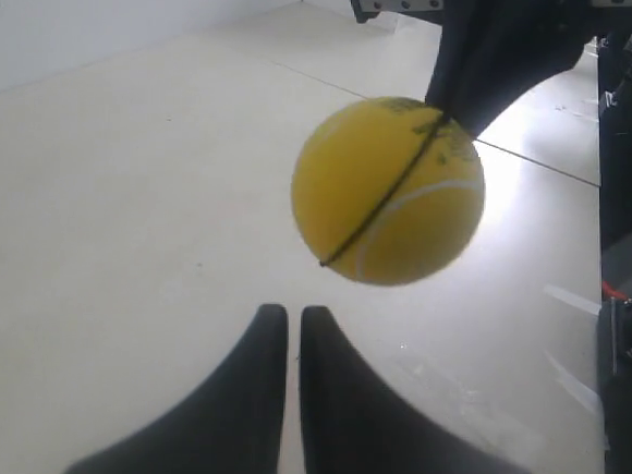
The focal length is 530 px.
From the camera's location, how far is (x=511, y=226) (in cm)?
64.3

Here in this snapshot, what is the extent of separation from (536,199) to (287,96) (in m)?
0.384

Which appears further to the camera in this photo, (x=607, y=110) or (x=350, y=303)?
(x=607, y=110)

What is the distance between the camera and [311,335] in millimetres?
100

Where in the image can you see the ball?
(387, 192)

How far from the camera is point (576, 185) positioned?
0.761 m

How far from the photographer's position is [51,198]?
51.4 cm

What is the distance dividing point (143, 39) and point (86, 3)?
132mm

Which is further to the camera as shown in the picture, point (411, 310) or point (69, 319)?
point (411, 310)

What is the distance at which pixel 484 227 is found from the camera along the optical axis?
629 millimetres

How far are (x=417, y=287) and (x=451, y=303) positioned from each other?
3.4cm

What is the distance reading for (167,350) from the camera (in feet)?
1.320

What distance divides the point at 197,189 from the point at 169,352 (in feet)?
0.721

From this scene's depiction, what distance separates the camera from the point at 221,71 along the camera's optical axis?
83.9cm

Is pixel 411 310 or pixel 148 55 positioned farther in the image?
pixel 148 55

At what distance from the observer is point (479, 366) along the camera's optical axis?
1.494ft

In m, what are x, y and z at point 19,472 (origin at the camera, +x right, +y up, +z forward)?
(-0.173, -0.137, 0.316)

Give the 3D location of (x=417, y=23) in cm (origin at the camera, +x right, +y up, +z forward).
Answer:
(24.7, 51.9, 130.0)
